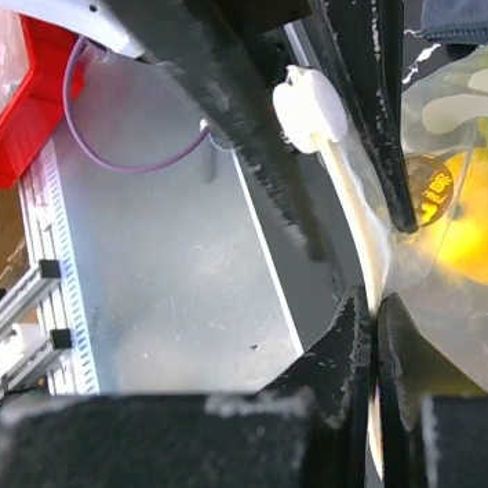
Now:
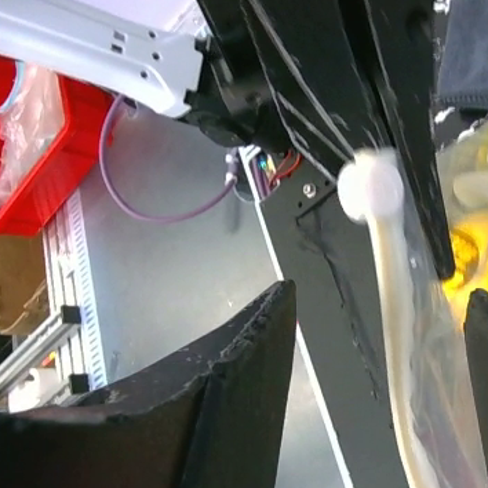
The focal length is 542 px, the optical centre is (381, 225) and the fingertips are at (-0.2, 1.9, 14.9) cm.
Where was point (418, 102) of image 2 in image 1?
[355, 6]
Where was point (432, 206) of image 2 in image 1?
[380, 141]
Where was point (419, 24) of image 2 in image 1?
out of view
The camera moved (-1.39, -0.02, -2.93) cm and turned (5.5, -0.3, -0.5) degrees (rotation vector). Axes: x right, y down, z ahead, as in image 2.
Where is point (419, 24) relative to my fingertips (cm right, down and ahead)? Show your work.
In image 1: out of view, so can't triangulate
Depth by eye ≈ 14.1 cm
Right of the camera = (x - centre x) · depth / focal length = (419 - 381) · 14.1 / 542 = 1.0 cm
Down from the camera = (y - centre y) · depth / focal length = (24 - 225) · 14.1 / 542 = -5.2 cm
From the fingertips = (right, down, depth) - fingertips = (1.0, -5.2, 14.1) - (-0.2, 1.9, 14.9) = (1.2, -7.1, -0.8) cm
Would closing now pinch that exact spot? no
